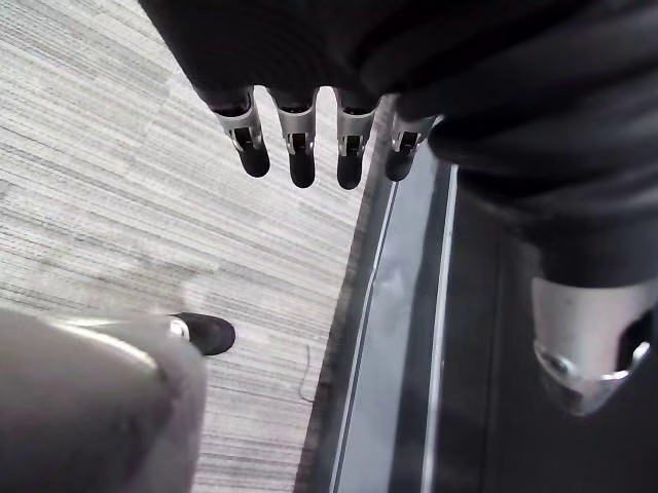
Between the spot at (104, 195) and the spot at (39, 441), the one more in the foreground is the spot at (39, 441).
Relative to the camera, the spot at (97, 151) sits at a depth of 51.8 centimetres.
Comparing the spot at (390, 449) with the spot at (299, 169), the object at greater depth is the spot at (390, 449).
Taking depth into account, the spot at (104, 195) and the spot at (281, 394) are 45.9 centimetres apart.
